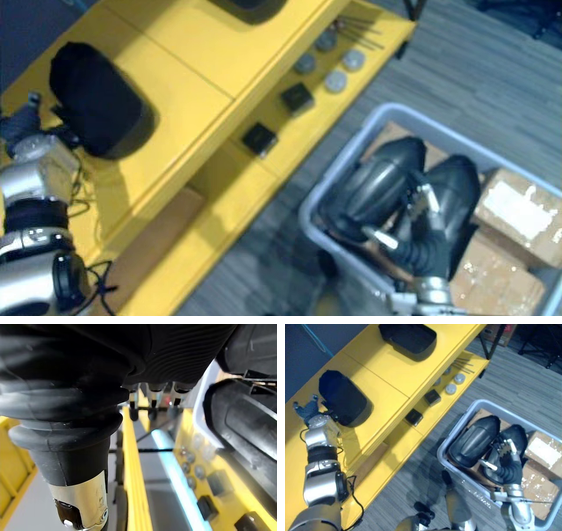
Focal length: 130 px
Which is the closer of the two, the spot at x=217, y=342 or the spot at x=161, y=376? Answer in a sentence.

When the spot at x=217, y=342 and the spot at x=161, y=376 are compared by distance to the camera, the closer is the spot at x=217, y=342.

Which is the closer of the two, the spot at x=100, y=493 or the spot at x=51, y=360? Answer in a sentence.

When the spot at x=100, y=493 and the spot at x=51, y=360 are compared by distance to the camera, the closer is the spot at x=51, y=360.

Between the spot at x=51, y=360 and the spot at x=67, y=469, what's the distance? Answer in a sentence.

The straight-line distance between the spot at x=51, y=360 and the spot at x=67, y=469 is 0.050 m.

The spot at x=67, y=469: more than 0.13 m from the lens or not? Return a boolean.

false

